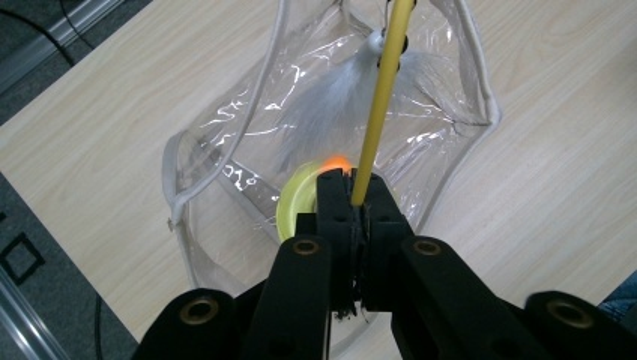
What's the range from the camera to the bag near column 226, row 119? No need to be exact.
37 cm.
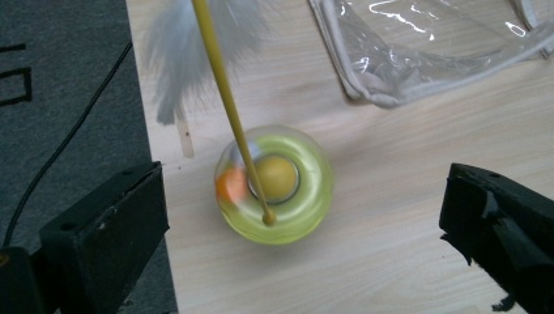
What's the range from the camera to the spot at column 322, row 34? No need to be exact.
30 cm.
